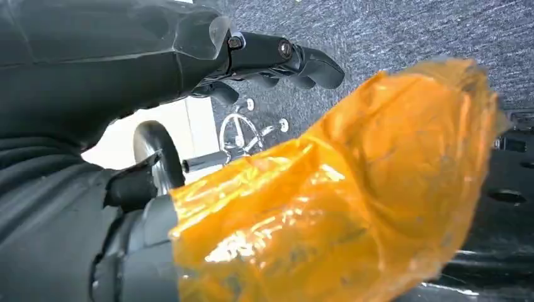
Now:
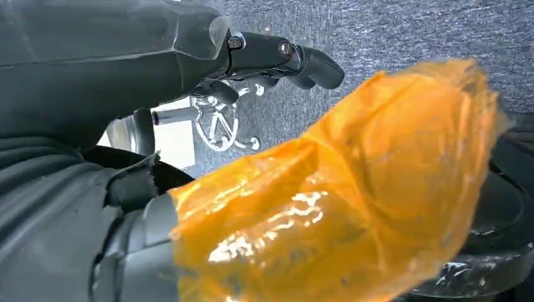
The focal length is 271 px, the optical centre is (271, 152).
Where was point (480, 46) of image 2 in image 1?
[513, 43]
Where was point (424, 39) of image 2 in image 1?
[447, 48]
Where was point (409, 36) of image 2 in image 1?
[429, 48]
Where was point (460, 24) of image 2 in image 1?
[484, 25]
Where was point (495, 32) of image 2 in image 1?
[528, 25]
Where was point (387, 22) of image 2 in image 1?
[404, 39]
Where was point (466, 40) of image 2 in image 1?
[496, 40]
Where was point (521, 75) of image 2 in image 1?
out of view
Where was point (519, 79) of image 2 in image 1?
out of view
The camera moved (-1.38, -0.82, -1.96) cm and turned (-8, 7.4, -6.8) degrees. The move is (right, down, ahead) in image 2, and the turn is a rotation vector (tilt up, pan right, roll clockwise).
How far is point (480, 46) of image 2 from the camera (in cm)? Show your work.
Match in image 1: (513, 43)
Lens distortion: small
Without the rotation = (513, 43) rotated by (8, -7.4, 6.8) degrees = (480, 37)
Shift in y = 37 - 46 = -9 px, too small to triangulate
Depth by eye ≈ 56.7 cm
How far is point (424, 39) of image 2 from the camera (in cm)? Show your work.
Match in image 1: (447, 48)
Lens distortion: small
Without the rotation = (447, 48) rotated by (8, -7.4, 6.8) degrees = (422, 32)
Shift in y = 32 - 39 = -7 px, too small to triangulate
Depth by eye ≈ 63.2 cm
